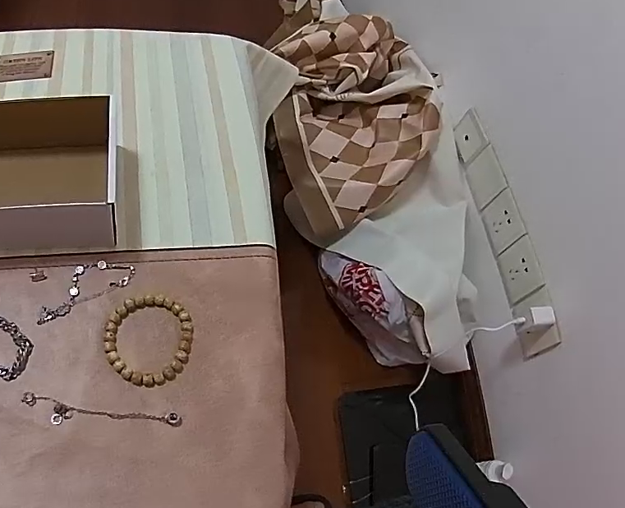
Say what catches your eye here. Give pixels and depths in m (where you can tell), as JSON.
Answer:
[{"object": "wooden bead bracelet", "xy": [147, 341]}, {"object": "wall power strip", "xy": [507, 234], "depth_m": 0.824}, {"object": "checkered cloth", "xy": [355, 136], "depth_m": 0.916}, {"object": "empty white cardboard box", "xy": [14, 223], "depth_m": 0.352}, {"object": "thin chain", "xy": [104, 411]}]

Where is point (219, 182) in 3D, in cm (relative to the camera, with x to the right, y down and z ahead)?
(-8.9, -7.0, 48.6)

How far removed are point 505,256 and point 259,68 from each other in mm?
504

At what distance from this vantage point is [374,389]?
90.2 cm

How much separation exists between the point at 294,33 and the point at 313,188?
1.251ft

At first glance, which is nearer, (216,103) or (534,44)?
(216,103)

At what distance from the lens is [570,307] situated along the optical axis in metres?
0.697

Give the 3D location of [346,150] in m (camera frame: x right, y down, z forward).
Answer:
(0.066, -0.184, 0.901)

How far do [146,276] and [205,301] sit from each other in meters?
0.056

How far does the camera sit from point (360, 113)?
3.062ft

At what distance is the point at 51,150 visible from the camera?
0.444 meters

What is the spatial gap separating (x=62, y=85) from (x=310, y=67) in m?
0.527

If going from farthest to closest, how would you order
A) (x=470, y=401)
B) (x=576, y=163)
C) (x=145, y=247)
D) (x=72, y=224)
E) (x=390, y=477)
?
(x=470, y=401), (x=390, y=477), (x=576, y=163), (x=145, y=247), (x=72, y=224)

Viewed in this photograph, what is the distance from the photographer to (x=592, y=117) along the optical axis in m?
0.631

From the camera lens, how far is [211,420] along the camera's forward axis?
381mm

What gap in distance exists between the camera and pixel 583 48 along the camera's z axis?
622 millimetres

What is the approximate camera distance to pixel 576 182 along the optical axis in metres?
0.676

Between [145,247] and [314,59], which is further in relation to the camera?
[314,59]
